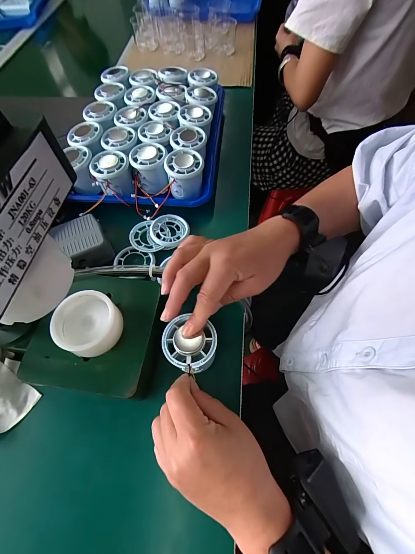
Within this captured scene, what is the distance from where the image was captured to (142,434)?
0.876 ft

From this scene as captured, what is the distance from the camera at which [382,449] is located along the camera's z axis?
0.583 feet

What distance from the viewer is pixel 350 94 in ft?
2.01

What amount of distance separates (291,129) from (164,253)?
25.07 inches

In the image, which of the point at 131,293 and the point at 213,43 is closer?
the point at 131,293

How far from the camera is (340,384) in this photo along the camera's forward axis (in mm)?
227

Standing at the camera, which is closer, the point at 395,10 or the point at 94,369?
the point at 94,369

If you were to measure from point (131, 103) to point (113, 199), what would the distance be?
0.20 metres

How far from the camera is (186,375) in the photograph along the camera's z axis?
259mm

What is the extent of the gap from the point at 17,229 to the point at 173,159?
1.001 ft

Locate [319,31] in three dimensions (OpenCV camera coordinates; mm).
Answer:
(222, -489, 517)

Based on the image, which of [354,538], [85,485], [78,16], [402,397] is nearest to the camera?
[402,397]

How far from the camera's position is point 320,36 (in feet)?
1.71

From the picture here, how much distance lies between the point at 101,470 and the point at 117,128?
1.511 ft

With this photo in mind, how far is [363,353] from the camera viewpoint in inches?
8.65

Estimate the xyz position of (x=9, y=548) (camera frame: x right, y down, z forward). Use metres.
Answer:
(-0.180, 0.246, 0.236)

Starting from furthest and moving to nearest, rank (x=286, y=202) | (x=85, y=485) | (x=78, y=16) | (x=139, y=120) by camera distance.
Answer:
(x=78, y=16) → (x=286, y=202) → (x=139, y=120) → (x=85, y=485)

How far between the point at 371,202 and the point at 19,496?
1.580 ft

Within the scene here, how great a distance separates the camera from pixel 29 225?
115 millimetres

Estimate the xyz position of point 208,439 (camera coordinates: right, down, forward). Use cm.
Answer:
(0.1, 12.4, 19.8)

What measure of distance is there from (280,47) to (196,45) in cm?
32.6

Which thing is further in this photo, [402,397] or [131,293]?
[131,293]

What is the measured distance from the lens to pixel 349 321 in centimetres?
23.9
